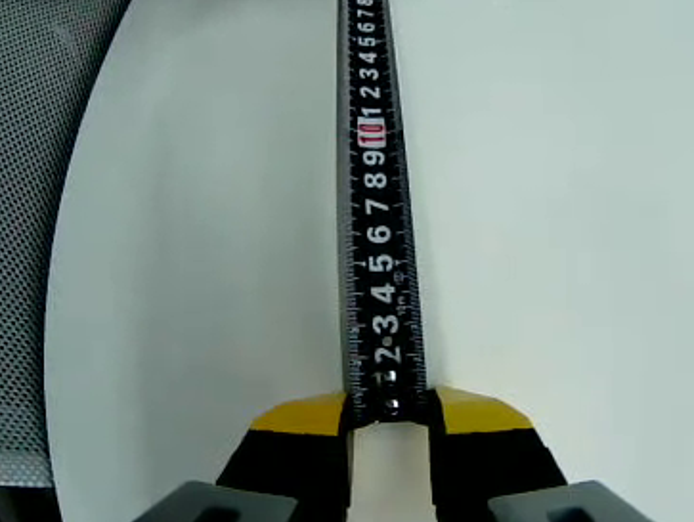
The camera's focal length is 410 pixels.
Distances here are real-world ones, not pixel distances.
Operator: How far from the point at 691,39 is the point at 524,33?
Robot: 11.8 centimeters
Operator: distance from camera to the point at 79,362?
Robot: 15.7 centimeters
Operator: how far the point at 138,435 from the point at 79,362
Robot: 4.6 centimeters
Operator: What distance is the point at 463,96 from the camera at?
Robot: 15.8 centimeters
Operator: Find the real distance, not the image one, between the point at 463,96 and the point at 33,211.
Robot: 24.2 centimeters
